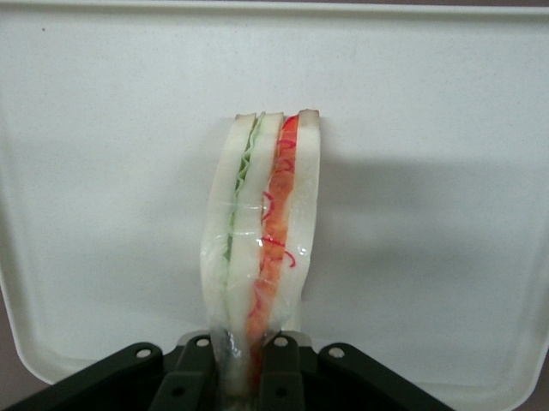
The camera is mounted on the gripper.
Operator: Which one is farther, camera-wise: point (345, 261) or the sandwich located at (262, 248)?
Robot: point (345, 261)
Operator: What depth would a depth sensor at the camera report for point (163, 170)? Report lengths in inches. Round it. Leave out the unit.
Robot: 8
Operator: So is point (420, 54) further from the camera than 20 inches, would you say?
Robot: No
Operator: Point (121, 186) further away than point (219, 278)?
Robot: Yes
Operator: What's the camera's distance to point (390, 159)? Report lengths in inches. Round it. Leave out the unit.
Robot: 8
